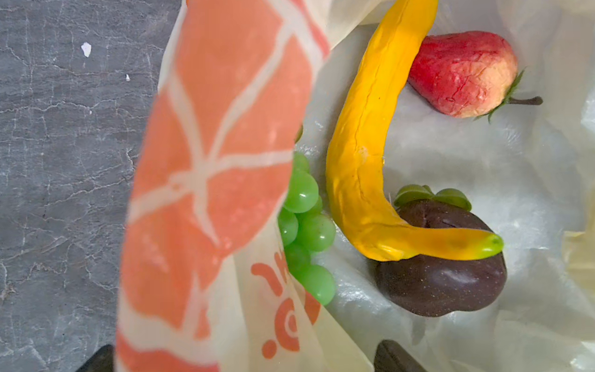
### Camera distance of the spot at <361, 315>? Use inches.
7.8 in

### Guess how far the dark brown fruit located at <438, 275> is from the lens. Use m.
0.171 m

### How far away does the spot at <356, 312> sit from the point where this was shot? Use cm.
19.7 cm

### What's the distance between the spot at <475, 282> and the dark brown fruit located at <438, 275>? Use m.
0.018 m

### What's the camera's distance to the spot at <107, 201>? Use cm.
17.3 cm

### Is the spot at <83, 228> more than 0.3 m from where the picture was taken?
no

